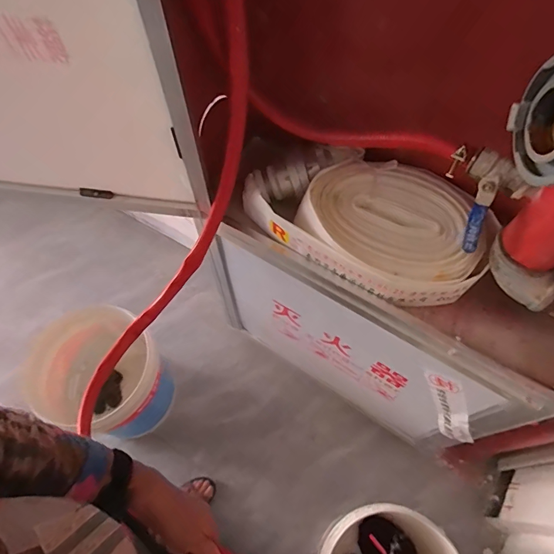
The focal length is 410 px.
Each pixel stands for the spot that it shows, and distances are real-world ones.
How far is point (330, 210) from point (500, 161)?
0.247m

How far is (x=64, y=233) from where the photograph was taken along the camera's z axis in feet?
5.532

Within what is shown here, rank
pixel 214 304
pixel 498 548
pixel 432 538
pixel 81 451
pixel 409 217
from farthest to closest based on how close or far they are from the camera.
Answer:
pixel 214 304 → pixel 498 548 → pixel 432 538 → pixel 409 217 → pixel 81 451

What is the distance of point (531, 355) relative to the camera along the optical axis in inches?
25.39

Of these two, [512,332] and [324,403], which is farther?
[324,403]

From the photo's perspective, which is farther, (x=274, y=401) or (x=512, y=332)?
(x=274, y=401)

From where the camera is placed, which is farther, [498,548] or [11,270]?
[11,270]

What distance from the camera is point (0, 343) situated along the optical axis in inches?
62.04

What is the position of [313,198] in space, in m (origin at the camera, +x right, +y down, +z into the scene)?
(0.058, -0.126, 0.654)

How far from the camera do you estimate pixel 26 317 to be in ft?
5.208

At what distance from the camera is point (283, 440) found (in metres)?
1.262

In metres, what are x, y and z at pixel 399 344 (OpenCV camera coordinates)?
(0.336, 0.184, 1.122)

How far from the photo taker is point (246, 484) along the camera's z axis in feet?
3.917

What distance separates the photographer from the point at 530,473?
105.0 cm

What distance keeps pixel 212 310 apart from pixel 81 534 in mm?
1227

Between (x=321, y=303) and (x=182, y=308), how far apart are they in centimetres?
54.5

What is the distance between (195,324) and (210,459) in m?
0.457

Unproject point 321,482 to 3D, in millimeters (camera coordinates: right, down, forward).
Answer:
(130, 600, 1197)

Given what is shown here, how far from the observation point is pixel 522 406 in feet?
2.109

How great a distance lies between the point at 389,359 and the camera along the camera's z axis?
3.743ft

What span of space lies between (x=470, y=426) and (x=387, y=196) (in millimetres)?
499

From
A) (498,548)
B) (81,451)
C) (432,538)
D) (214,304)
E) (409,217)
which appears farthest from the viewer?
(214,304)

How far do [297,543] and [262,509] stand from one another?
0.125 m
